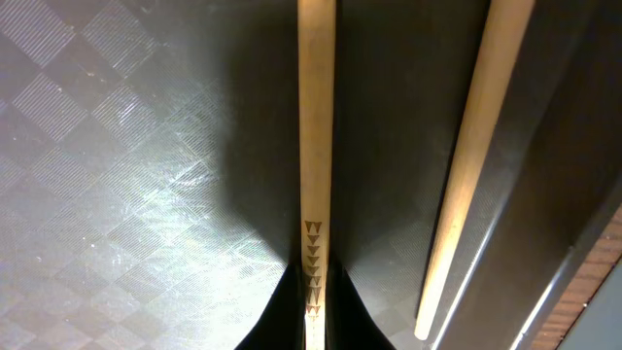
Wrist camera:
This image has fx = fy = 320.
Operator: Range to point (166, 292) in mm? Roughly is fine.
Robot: 97 millimetres
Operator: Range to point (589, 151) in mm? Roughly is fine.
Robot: 79 millimetres
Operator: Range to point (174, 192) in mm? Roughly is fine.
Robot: 83 millimetres
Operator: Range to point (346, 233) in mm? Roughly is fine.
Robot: 89 millimetres
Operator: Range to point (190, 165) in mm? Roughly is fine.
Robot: 80 millimetres
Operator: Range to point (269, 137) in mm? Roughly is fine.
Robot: 77 millimetres
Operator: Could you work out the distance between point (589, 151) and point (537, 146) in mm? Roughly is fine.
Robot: 13 millimetres
